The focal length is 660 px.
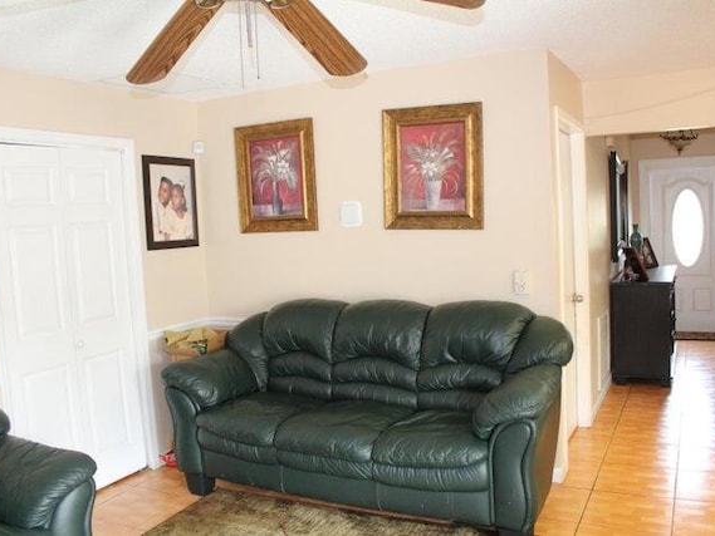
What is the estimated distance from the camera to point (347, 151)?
13.6ft

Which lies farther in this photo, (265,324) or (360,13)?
(265,324)

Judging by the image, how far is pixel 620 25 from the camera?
123 inches

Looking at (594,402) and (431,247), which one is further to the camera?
(594,402)

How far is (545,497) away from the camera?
3.17 meters

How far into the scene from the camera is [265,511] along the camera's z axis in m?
3.45

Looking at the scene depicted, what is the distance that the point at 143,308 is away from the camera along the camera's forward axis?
4214mm

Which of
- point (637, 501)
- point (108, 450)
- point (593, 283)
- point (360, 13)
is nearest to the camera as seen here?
point (360, 13)

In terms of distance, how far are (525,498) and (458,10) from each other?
6.97ft

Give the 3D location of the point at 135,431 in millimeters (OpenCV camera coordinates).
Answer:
(-1395, 1025, 4179)

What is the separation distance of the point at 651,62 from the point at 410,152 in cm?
153

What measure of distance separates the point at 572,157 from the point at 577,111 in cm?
30

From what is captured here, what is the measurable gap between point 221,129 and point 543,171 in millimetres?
2232

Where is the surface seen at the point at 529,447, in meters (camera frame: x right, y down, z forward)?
(0.74, 0.77, 2.83)

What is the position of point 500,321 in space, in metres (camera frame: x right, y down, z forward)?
(0.75, 0.28, 3.44)

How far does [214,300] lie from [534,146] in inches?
97.6

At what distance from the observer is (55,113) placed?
3.69 meters

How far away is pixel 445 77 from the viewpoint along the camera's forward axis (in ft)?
12.4

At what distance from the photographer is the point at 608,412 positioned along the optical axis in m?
4.80

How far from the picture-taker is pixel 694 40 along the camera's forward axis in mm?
3448

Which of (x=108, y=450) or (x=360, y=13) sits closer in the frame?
(x=360, y=13)

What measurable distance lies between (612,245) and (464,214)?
244cm

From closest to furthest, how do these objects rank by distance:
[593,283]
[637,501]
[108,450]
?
[637,501]
[108,450]
[593,283]
